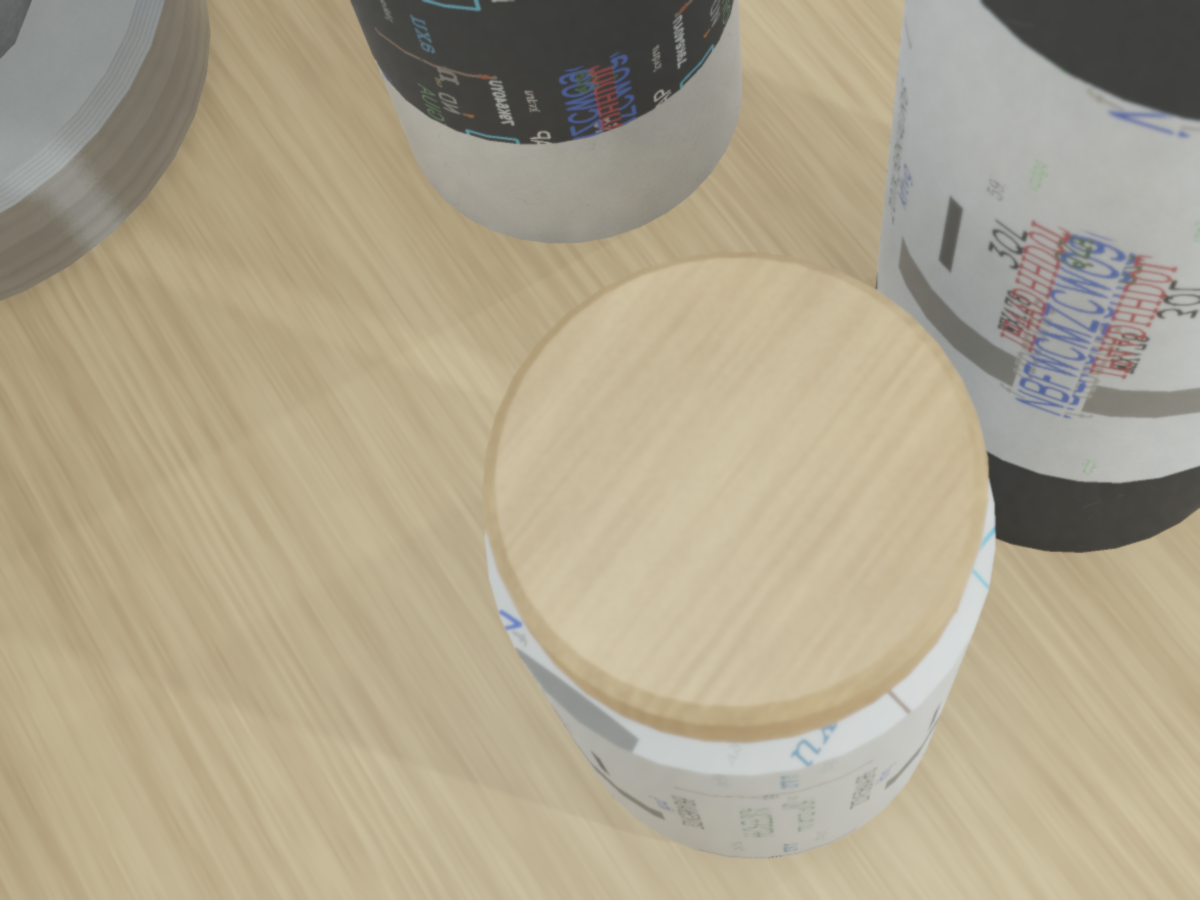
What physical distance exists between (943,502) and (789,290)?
35 mm

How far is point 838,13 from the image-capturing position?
363 millimetres

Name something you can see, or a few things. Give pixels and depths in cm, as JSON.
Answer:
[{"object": "jar", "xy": [741, 544], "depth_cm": 20.3}]

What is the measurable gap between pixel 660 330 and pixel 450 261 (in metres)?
0.14

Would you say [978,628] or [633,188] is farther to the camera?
[633,188]

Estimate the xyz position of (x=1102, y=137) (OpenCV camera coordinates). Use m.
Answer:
(0.057, -0.036, 0.185)

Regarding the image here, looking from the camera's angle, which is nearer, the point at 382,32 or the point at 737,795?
the point at 737,795

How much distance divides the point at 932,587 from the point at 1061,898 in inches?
4.70

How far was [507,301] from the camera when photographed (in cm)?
34.6

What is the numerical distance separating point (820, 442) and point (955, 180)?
4.2 cm

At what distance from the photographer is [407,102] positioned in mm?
320

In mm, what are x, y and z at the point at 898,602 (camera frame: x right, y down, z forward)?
(36, 19, 198)

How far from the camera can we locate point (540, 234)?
0.35m

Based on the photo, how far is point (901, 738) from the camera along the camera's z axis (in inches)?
9.02

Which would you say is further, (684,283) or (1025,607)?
(1025,607)

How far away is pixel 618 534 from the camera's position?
0.20m

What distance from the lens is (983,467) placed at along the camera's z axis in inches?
8.06

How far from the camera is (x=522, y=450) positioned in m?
0.21
